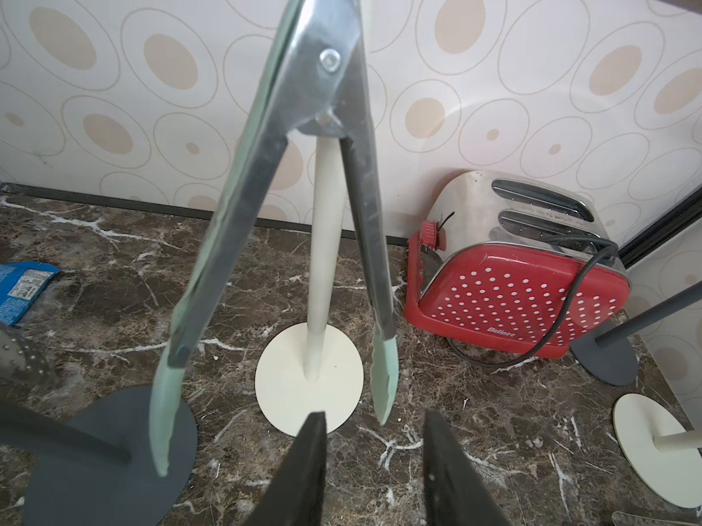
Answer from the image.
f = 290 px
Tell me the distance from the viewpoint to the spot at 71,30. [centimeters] Estimated at 36.0 centimeters.
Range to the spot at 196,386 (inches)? 14.6 inches from the camera.
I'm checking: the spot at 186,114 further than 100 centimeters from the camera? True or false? False.
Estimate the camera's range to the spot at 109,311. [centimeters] 40.6 centimeters or so.
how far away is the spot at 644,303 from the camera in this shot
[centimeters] Its depth is about 58.3 centimeters.
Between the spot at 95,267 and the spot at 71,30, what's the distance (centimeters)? Close to 26.8 centimeters.
